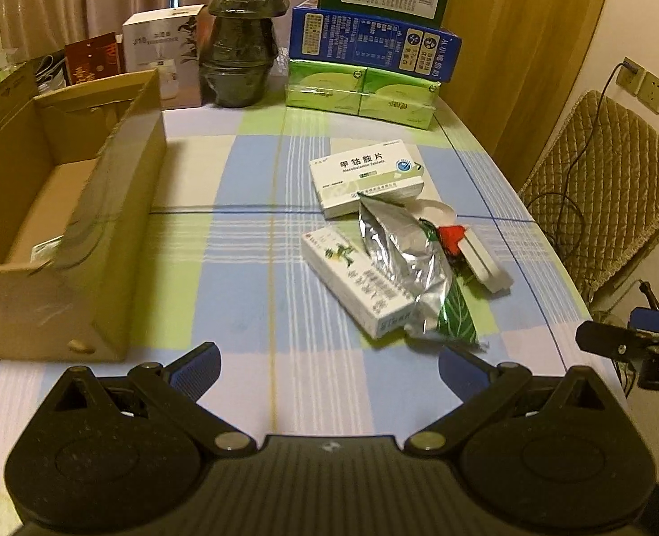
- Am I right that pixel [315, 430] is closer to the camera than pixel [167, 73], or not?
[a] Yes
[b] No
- a
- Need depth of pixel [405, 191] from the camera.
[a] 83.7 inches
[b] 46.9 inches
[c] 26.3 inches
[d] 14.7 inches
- d
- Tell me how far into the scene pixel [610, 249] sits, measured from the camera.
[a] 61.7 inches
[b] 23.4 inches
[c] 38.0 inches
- b
